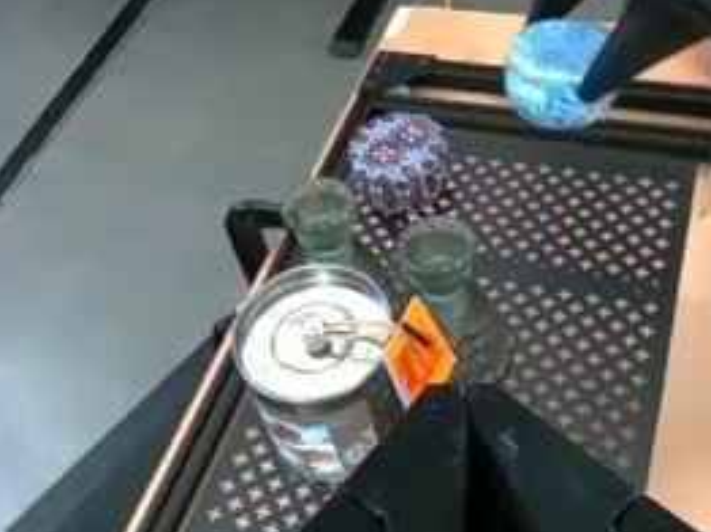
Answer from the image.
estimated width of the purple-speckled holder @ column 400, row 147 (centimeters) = 6.0
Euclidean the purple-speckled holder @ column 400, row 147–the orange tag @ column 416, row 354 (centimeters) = 17.8
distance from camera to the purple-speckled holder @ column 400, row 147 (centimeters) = 54.5
